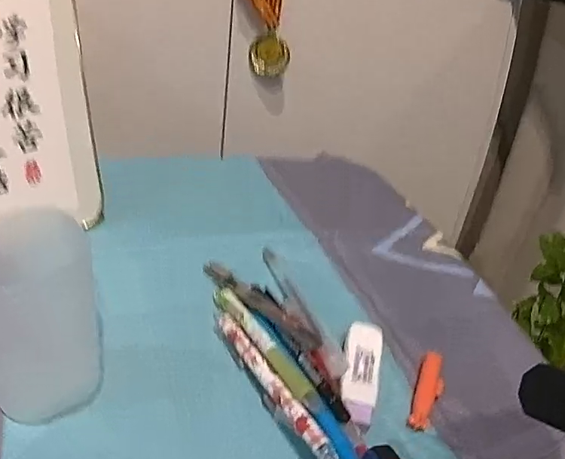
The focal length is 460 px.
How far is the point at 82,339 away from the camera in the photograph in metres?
0.209

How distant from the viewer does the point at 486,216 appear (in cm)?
98.9

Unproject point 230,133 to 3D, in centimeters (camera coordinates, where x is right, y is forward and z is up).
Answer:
(-7.9, 74.0, 15.6)

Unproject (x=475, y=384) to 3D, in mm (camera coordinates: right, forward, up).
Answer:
(143, 298, -101)

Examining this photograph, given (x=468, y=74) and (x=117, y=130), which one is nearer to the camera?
(x=117, y=130)

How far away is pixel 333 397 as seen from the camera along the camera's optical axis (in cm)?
24.0

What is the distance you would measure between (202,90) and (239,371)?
527 millimetres

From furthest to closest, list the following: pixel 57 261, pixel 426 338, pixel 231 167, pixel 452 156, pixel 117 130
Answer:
pixel 452 156
pixel 117 130
pixel 231 167
pixel 426 338
pixel 57 261

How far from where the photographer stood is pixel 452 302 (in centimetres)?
38.0

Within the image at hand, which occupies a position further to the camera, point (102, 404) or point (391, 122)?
point (391, 122)

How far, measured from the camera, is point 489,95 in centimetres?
82.7

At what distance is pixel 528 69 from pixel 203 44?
2.118ft

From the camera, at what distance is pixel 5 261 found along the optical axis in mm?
204

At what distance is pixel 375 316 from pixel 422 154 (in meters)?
0.591

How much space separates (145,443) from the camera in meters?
0.213

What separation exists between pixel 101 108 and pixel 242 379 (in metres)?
0.539

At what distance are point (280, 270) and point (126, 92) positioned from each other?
438 millimetres

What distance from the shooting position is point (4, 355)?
0.585 ft

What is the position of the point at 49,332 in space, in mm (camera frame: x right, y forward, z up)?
(-106, 187, -45)

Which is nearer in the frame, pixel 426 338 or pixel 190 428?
pixel 190 428

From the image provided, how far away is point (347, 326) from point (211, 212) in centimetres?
18.2

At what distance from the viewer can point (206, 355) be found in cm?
27.8

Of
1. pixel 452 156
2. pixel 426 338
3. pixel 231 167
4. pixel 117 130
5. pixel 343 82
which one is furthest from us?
pixel 452 156
